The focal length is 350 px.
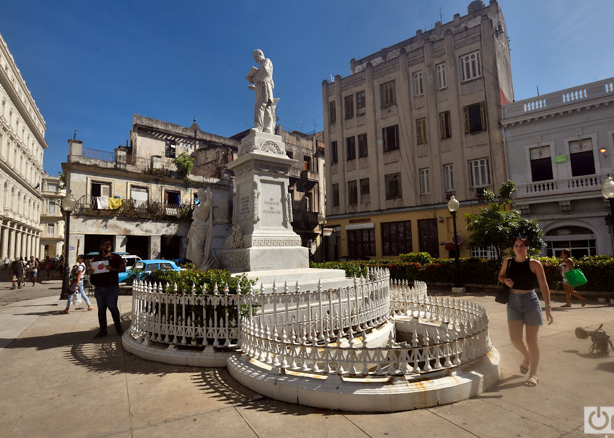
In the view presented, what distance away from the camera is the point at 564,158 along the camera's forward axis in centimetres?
1953

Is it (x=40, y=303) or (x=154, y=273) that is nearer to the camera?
(x=154, y=273)

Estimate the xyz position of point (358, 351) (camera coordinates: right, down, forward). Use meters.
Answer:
(0.62, 1.63, 4.24)

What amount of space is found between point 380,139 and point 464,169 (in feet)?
21.7

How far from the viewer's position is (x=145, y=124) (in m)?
31.5

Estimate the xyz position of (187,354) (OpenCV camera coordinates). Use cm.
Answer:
(-177, 200, 500)

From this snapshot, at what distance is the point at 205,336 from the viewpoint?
5127 millimetres

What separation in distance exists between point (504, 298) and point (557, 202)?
1835 centimetres

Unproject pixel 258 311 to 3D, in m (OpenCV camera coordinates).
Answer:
(-0.77, 1.49, 5.48)

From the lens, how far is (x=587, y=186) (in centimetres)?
1823

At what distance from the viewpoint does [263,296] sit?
5261 mm

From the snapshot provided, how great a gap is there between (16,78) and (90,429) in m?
52.7

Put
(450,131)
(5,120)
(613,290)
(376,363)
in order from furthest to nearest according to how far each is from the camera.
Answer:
(5,120)
(450,131)
(613,290)
(376,363)

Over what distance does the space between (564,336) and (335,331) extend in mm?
4215

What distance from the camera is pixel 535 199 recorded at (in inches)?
767

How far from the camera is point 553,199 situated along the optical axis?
1895cm

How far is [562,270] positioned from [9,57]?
52.8 metres

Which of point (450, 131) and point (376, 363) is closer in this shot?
point (376, 363)

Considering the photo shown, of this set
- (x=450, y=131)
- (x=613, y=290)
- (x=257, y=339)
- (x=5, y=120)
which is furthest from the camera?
(x=5, y=120)

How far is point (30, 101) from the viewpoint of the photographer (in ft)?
150

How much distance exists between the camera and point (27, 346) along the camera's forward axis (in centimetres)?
617

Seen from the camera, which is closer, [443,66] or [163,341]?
[163,341]

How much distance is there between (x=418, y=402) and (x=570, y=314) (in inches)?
306
